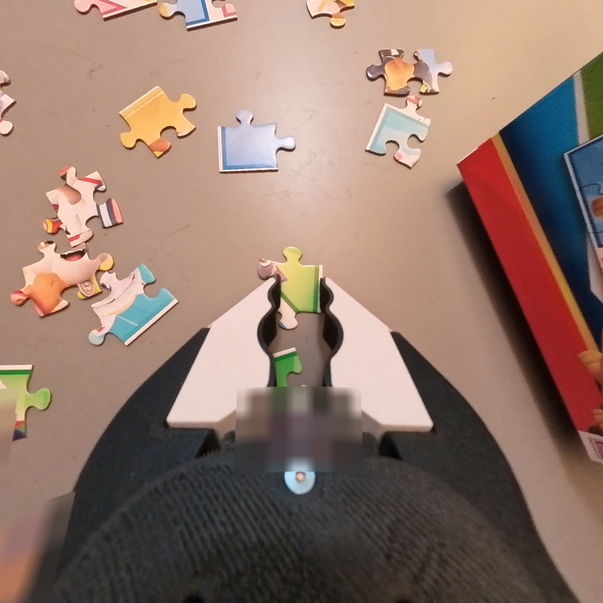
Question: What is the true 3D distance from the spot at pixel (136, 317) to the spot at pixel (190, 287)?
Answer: 0.04 meters

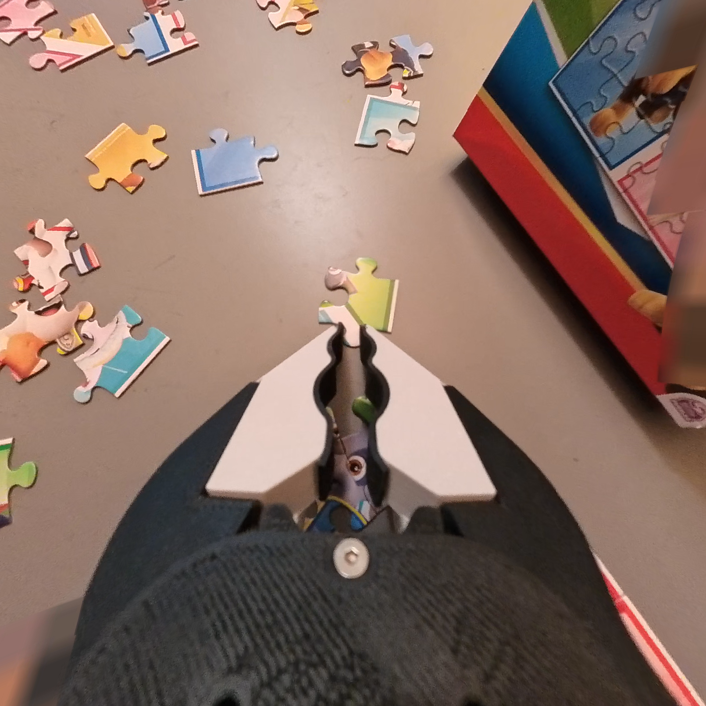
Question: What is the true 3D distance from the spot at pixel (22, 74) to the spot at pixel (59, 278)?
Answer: 0.15 meters

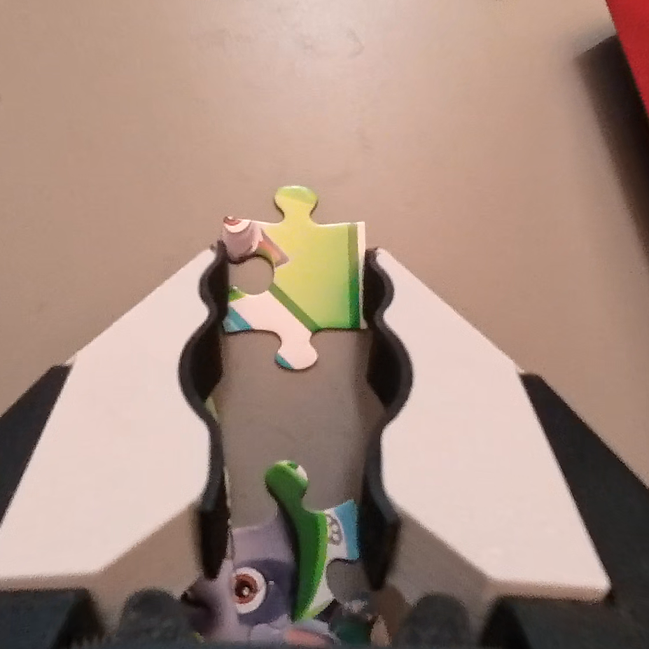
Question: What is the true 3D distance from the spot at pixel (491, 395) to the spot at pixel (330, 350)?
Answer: 0.07 meters

